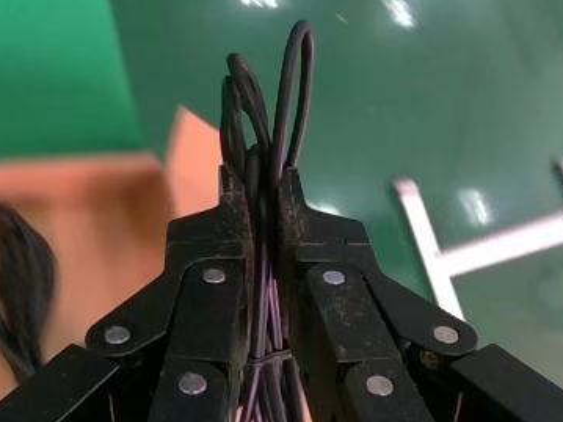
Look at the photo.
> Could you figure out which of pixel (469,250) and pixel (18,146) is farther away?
pixel (469,250)
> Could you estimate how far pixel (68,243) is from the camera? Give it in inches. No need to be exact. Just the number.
16
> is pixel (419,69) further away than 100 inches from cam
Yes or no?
No
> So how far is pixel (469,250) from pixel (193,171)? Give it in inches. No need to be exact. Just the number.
56
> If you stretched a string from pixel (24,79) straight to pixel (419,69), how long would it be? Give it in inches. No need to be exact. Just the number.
63
